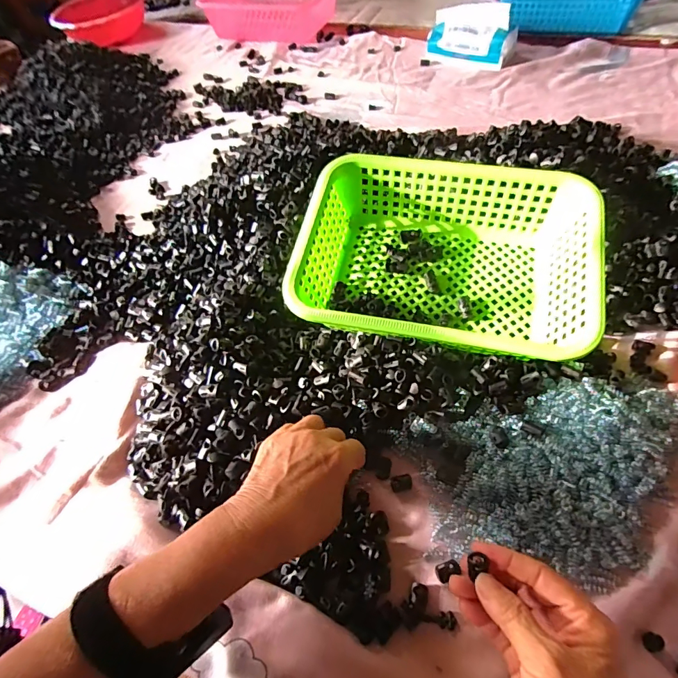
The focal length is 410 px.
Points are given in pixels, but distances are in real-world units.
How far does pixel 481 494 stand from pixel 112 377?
0.42 m

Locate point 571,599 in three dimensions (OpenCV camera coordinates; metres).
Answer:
(0.146, 0.165, 0.248)

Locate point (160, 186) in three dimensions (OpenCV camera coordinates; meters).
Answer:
(-0.301, -0.255, 0.702)

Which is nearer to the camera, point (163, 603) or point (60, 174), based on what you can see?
point (163, 603)

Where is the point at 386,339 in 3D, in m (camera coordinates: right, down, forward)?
(0.050, 0.001, 0.429)

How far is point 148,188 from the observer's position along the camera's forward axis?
709mm

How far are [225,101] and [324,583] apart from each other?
88.9cm

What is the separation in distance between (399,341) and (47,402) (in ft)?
1.34

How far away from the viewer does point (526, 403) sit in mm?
393

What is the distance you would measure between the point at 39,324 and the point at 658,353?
72.3 centimetres

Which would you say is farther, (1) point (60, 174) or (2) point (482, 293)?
(1) point (60, 174)

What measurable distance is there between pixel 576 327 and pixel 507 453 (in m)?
0.14

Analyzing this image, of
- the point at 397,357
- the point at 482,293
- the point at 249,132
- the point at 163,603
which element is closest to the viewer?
the point at 163,603

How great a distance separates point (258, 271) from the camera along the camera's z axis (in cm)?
49.8

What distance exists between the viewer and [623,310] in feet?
1.50

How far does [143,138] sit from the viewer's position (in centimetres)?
79.7

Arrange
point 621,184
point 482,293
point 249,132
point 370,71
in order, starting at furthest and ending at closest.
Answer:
point 370,71 → point 249,132 → point 621,184 → point 482,293

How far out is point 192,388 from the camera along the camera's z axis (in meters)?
0.42

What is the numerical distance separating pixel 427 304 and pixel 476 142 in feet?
0.80

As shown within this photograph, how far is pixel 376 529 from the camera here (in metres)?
0.35

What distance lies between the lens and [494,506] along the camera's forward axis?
0.35 m

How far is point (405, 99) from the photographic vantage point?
0.81m

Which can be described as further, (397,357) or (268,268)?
(268,268)
